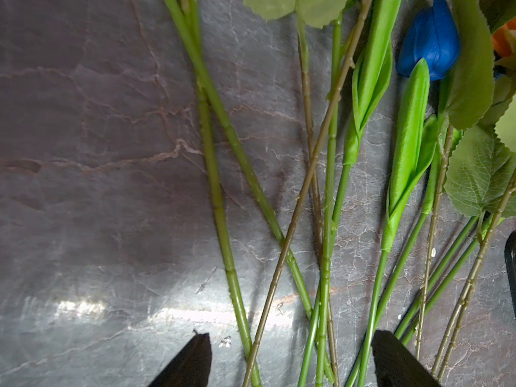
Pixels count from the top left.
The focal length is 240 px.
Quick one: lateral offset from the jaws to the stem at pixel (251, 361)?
25mm left
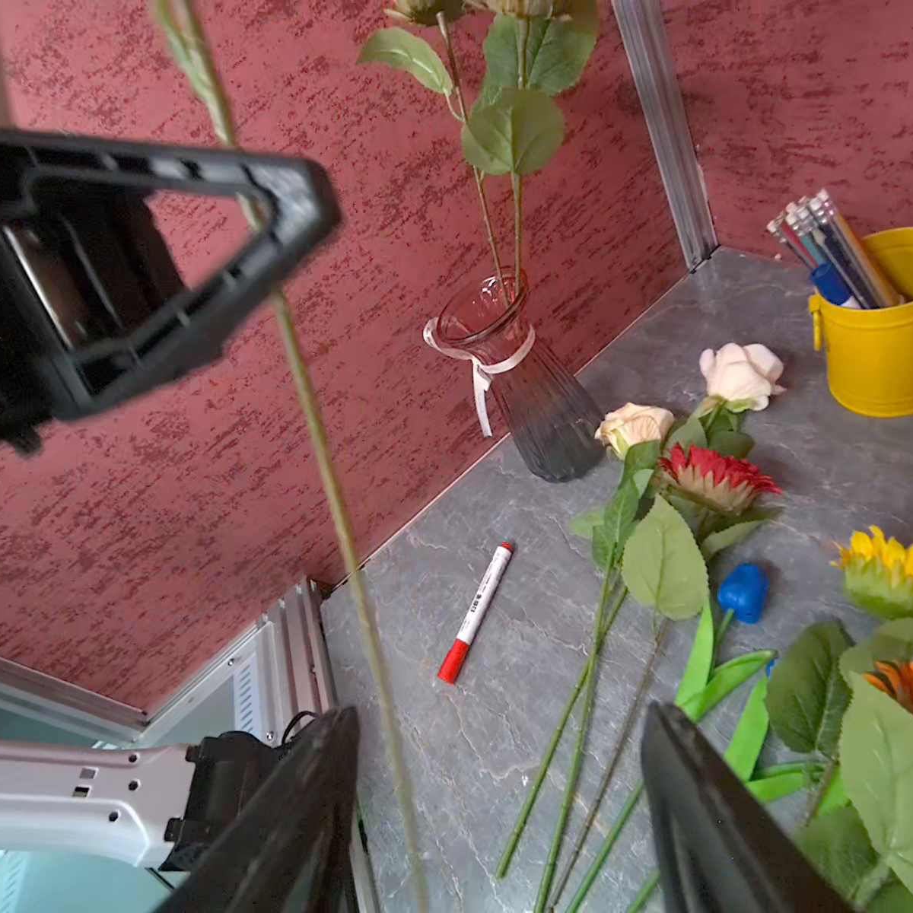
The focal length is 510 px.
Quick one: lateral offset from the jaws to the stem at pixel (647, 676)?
124mm right
